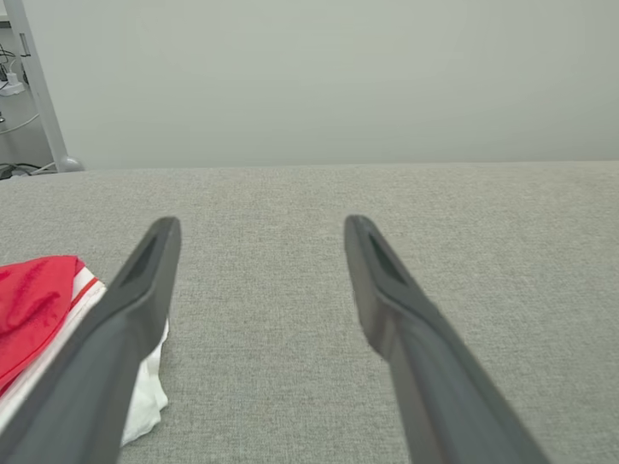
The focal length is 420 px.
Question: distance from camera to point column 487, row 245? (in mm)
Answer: 353 mm.

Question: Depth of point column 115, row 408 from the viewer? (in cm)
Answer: 6.6 cm.

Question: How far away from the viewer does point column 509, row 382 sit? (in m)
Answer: 0.259 m.

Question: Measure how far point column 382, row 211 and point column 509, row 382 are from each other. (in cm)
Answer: 16.9 cm.

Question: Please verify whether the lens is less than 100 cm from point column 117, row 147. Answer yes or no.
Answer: Yes.

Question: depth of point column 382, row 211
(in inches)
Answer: 15.1 in.

